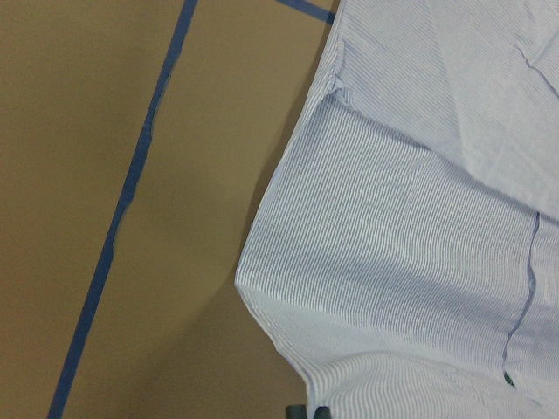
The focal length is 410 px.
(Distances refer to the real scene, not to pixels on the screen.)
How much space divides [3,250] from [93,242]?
0.193 feet

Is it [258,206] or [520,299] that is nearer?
[258,206]

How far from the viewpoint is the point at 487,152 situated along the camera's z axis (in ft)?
1.22

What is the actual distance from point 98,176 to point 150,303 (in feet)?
0.34

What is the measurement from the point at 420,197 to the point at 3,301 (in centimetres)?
33.4

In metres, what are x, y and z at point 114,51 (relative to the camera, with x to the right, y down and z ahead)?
(-0.124, -0.121, 0.305)

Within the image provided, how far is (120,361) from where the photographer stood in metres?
0.31

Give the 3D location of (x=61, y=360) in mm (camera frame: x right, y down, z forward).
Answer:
(-160, 109, 297)

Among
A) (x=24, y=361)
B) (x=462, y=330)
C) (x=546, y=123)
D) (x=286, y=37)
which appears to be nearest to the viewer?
(x=24, y=361)

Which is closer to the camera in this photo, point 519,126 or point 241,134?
point 241,134

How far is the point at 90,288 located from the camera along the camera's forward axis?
0.980 ft

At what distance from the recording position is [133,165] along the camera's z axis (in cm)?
30.8

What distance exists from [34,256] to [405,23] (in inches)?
14.00

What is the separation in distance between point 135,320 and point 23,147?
15.0 centimetres

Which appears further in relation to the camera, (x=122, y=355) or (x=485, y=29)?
(x=485, y=29)

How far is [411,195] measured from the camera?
35.6cm

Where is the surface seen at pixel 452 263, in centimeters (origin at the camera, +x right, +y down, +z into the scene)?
(15.4, 4.6, 36.2)

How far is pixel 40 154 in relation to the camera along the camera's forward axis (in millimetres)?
293

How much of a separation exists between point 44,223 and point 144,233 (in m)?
0.07

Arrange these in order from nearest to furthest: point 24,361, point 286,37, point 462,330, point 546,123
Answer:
point 24,361 → point 286,37 → point 462,330 → point 546,123

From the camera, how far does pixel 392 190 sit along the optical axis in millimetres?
352

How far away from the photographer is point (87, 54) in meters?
0.30

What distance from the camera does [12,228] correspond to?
0.942 feet
